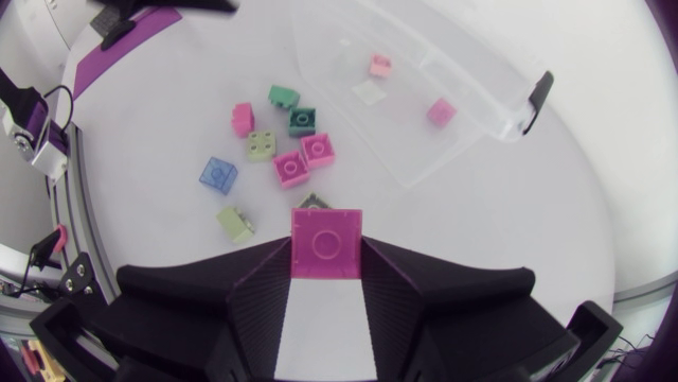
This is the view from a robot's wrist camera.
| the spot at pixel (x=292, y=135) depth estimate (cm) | 28 |
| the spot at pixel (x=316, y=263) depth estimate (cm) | 10 |
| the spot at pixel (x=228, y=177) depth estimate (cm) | 24 |
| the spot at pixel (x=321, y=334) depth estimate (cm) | 20 |
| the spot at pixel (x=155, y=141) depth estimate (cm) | 27 |
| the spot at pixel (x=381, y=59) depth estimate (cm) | 17 |
